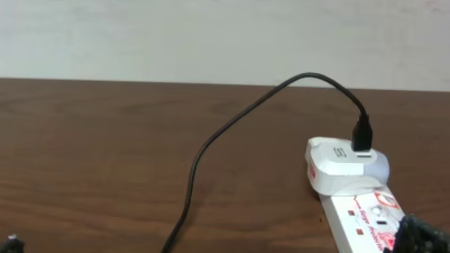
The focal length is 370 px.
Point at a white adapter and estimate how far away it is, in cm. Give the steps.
Pixel: (349, 174)
Edge pixels: (334, 236), (401, 210)
Size in the image = √((401 − 334)² + (236 − 210)²) = 72 px
Actual size ≈ 6.4 cm
Depth = focal length × actual size ÷ size in the image = 370 × 6.4 ÷ 72 = 32.9 cm
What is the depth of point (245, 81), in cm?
61.4
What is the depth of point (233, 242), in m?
0.32
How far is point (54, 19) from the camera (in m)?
0.59
